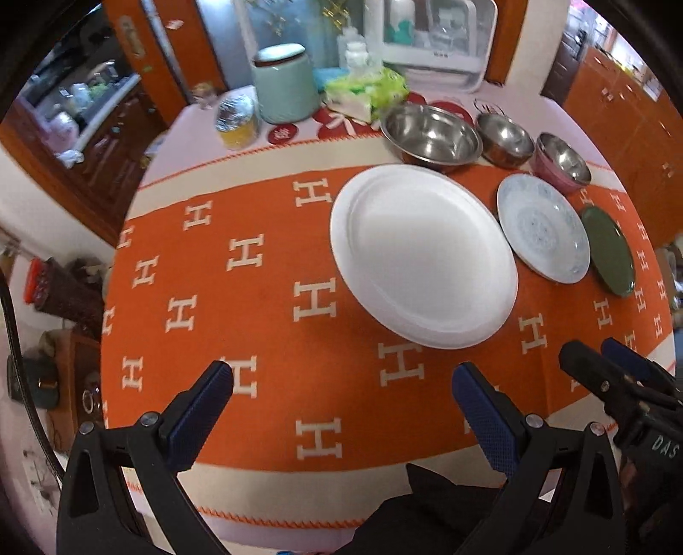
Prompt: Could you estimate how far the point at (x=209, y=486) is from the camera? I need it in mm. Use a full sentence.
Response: In this image, the depth of the point at (x=209, y=486) is roughly 211mm.

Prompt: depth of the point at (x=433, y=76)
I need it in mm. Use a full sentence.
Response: In camera coordinates, the point at (x=433, y=76) has a depth of 392mm.

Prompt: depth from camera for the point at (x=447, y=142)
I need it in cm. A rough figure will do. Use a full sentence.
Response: The range from the camera to the point at (x=447, y=142) is 35cm.

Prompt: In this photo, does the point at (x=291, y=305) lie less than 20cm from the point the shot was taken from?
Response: No

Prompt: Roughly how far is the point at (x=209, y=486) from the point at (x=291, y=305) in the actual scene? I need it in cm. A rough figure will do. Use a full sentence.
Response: Going straight from the point at (x=209, y=486) to the point at (x=291, y=305) covers 24cm.

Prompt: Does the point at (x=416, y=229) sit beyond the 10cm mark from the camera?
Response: Yes

